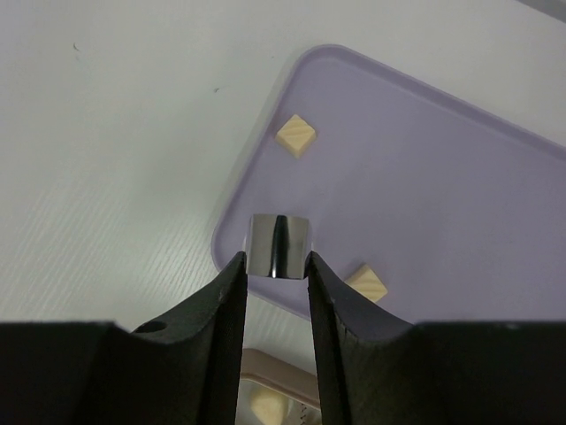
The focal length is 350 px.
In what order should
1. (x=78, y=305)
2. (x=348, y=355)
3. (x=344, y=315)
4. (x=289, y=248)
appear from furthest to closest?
(x=78, y=305) → (x=289, y=248) → (x=344, y=315) → (x=348, y=355)

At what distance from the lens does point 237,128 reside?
0.297 m

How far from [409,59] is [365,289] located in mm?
208

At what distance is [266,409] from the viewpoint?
257mm

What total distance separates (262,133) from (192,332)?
24.0cm

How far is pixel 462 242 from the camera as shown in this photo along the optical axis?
291 millimetres

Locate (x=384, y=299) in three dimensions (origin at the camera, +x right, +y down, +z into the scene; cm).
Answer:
(8.5, 7.1, 28.4)

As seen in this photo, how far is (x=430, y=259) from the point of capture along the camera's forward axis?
0.289 m

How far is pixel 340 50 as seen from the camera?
30.1cm

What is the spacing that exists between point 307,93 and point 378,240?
0.140 meters

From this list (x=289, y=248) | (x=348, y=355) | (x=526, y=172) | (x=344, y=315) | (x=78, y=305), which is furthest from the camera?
(x=526, y=172)

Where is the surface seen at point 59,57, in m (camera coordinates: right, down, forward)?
(-0.194, -0.137, 0.300)

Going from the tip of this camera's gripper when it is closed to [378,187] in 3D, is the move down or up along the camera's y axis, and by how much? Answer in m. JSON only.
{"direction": "up", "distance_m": 0.043}

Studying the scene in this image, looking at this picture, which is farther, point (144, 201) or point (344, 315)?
point (144, 201)

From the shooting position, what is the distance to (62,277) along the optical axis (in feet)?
0.915

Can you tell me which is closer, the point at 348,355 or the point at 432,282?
the point at 348,355

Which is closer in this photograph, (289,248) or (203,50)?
(289,248)

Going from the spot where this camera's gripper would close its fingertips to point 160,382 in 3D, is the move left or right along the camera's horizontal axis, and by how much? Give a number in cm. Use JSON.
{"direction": "left", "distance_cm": 1.6}

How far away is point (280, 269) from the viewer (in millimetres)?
132

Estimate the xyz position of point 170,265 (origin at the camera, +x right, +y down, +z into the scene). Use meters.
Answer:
(-0.091, 0.042, 0.283)

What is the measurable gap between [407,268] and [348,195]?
0.079 metres

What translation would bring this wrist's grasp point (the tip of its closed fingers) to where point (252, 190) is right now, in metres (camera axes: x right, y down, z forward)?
(-0.022, -0.040, 0.141)

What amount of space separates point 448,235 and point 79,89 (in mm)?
341

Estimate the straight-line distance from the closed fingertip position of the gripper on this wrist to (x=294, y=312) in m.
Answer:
0.145

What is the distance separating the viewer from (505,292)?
288 millimetres

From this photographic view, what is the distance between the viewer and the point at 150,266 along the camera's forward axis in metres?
0.282

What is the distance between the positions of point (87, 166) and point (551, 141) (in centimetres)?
40.5
